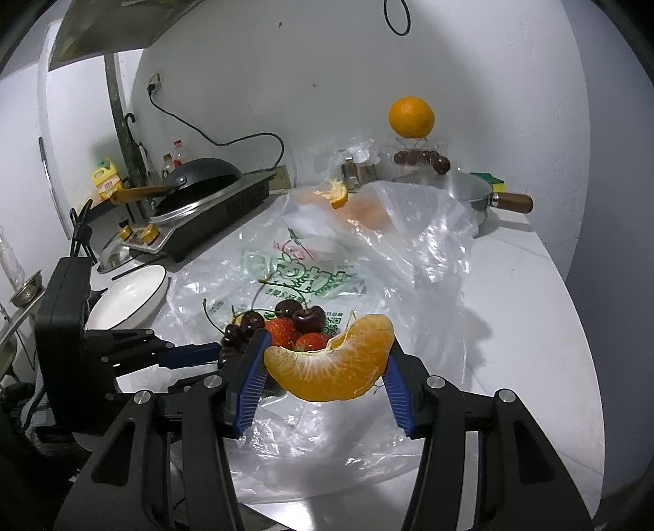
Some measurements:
1. Estimate how far from the lens the white countertop at (531,327) is. No need to be exact.
18 cm.
2. Depth estimate for the spot at (189,352), please. No need to be exact.
18 cm.
3. Let me know the depth of the peeled orange mandarin segment at (331,366). No need to be exact.
10 cm.
4. distance camera the spot at (175,165)
No need to be exact.
77 cm.
5. Which is the more faraway one, the spot at (187,103) or the wooden handle at (515,202)?
The spot at (187,103).
6. Compare the depth of the spot at (386,166) and the spot at (304,404); which is closer to the camera?
The spot at (304,404).
7. From the viewpoint of this shot, is the spot at (305,226) under 40 cm away? Answer yes or no.
Yes.
